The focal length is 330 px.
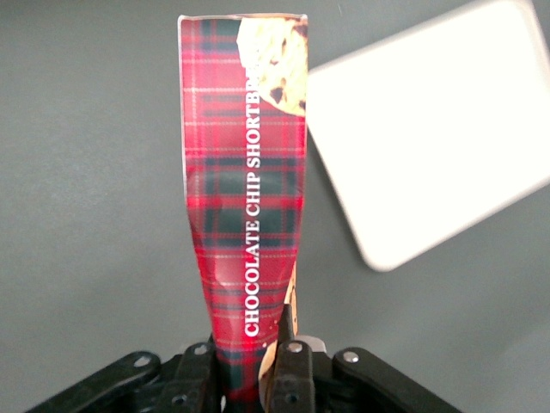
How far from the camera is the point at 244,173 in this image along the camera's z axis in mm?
101

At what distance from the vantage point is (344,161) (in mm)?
416

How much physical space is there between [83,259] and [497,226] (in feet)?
1.74

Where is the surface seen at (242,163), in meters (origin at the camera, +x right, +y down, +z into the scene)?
(-0.010, -0.014, 0.101)

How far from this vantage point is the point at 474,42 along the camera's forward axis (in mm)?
450

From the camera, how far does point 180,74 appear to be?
0.10 metres

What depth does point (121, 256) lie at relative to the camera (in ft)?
1.19

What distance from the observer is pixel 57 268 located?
350 millimetres

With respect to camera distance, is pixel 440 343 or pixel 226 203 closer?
pixel 226 203

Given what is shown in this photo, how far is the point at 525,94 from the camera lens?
0.46 metres

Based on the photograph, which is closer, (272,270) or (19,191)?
(272,270)

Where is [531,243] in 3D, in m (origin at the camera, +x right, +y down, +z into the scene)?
(0.367, 0.047, 0.479)

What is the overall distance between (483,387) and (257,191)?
0.53 metres

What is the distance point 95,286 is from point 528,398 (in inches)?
23.79

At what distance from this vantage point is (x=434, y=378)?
45.0 cm

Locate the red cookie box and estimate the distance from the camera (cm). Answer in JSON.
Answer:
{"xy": [247, 198], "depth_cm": 10.2}

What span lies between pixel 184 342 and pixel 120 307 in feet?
0.27
